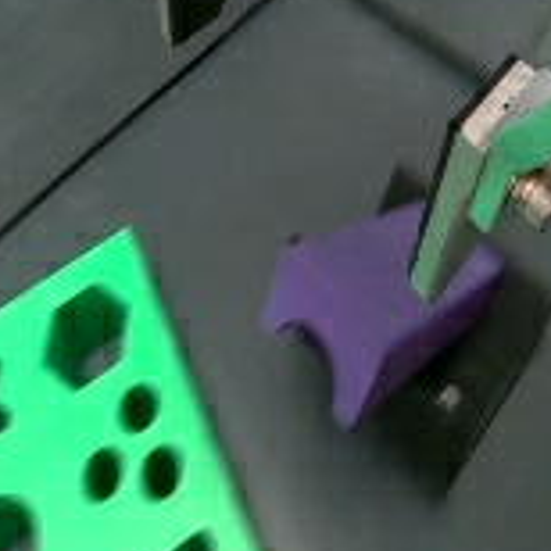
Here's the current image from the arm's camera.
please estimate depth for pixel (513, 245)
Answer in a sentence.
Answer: The camera is 39.1 cm from pixel (513, 245).
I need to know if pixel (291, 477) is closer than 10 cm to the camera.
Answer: Nope.
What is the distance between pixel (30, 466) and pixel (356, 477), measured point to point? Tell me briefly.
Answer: Somewhere around 18.3 cm.
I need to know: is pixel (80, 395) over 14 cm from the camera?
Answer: Yep.
